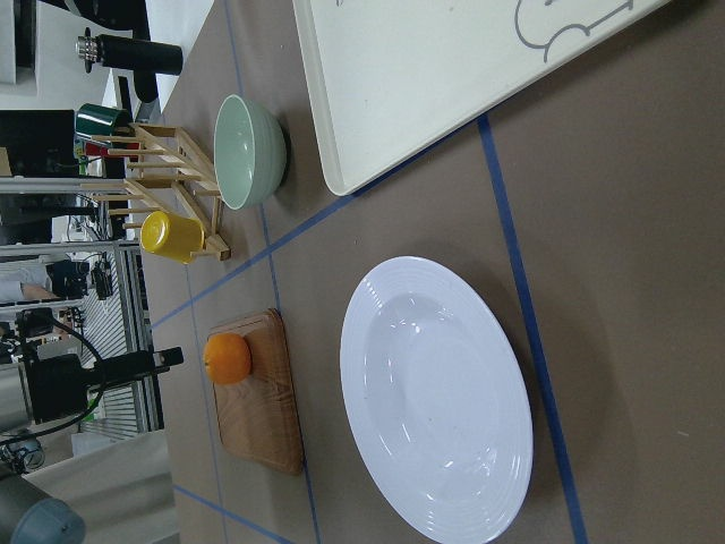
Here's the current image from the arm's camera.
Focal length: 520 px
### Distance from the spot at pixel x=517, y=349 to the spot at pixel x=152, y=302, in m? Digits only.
1.134

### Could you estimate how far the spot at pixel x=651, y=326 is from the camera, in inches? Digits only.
11.2

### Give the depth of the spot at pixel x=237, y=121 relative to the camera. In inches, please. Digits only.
25.3

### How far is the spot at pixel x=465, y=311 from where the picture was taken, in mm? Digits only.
356

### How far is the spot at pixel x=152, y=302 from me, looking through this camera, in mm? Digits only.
1304

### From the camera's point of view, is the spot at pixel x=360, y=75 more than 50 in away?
nope

